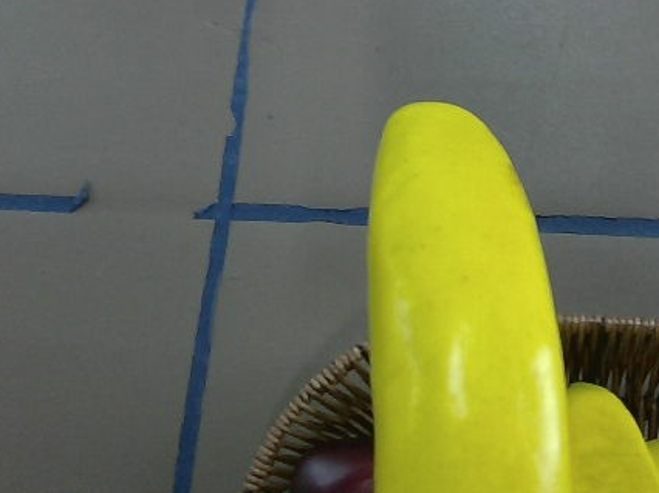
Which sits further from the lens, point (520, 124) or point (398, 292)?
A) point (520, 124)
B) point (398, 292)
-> A) point (520, 124)
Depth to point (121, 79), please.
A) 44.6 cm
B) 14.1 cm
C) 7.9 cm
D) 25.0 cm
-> A) 44.6 cm
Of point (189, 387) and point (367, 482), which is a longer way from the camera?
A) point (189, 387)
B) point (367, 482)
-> A) point (189, 387)
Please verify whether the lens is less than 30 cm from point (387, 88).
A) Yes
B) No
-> B) No
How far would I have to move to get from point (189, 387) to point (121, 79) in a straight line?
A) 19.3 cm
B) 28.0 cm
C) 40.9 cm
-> A) 19.3 cm
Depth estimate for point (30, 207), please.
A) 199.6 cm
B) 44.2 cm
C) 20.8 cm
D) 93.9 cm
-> B) 44.2 cm
